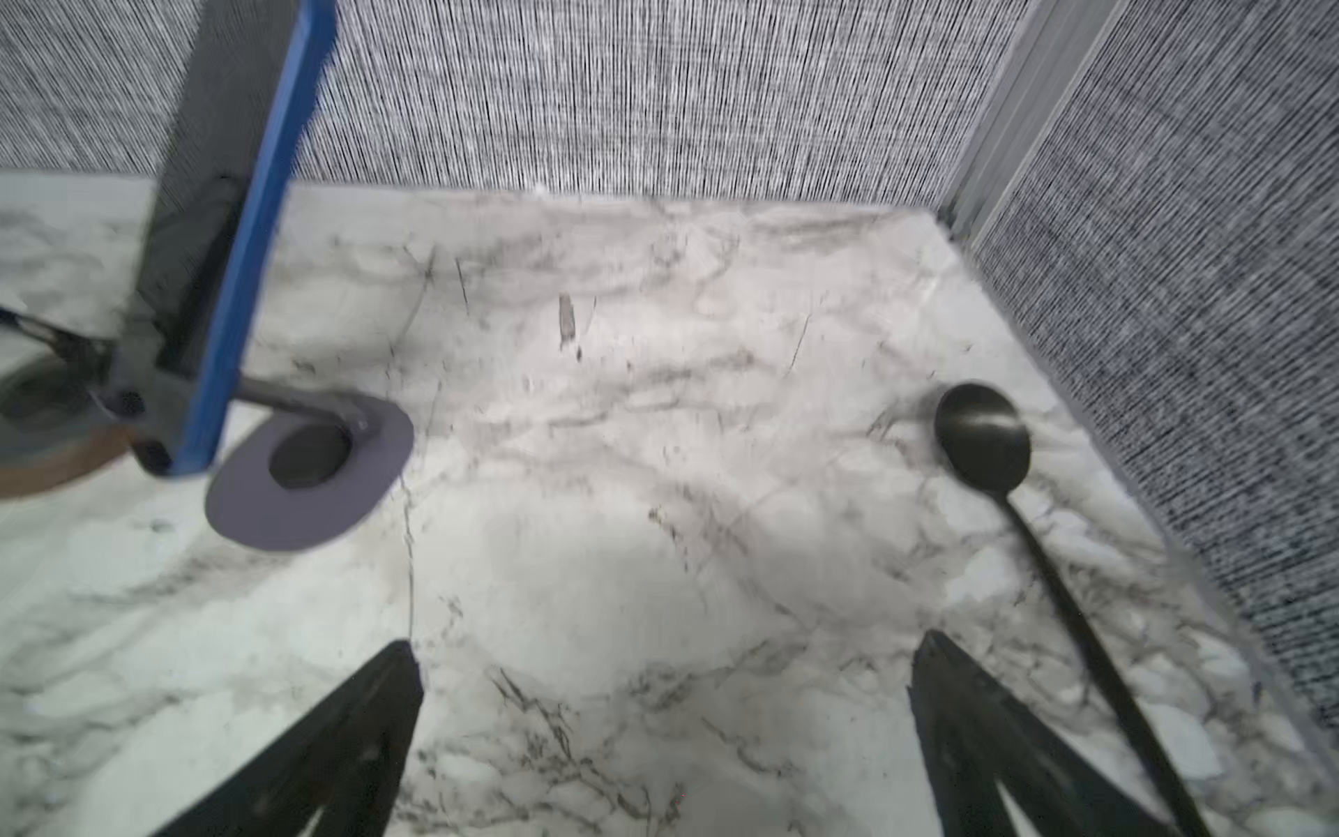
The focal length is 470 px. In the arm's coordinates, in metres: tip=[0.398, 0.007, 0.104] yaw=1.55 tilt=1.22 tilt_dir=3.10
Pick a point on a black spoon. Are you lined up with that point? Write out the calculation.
Black spoon: pixel (978, 423)
Spot straight below the gripper: (634, 749)
Error right in the image ≈ 0.169 m
Error up in the image ≈ 0.121 m
Image right, in the arm's axes = (cos(yaw), sin(yaw)) = (cos(1.55), sin(1.55)) = (0.021, 1.000)
Image up, in the arm's axes = (-sin(yaw), cos(yaw)) = (-1.000, 0.021)
Move = error right × image right + error up × image up = 0.169 × (0.021, 1.000) + 0.121 × (-1.000, 0.021) = (-0.117, 0.172) m
Target = tip + move = (0.398, 0.007) + (-0.117, 0.172) = (0.281, 0.179) m
Length of the move = √((-0.117)² + 0.172²) = 0.208 m
Lined up (within 0.02 m)? 0.208 ≥ 0.02, so no
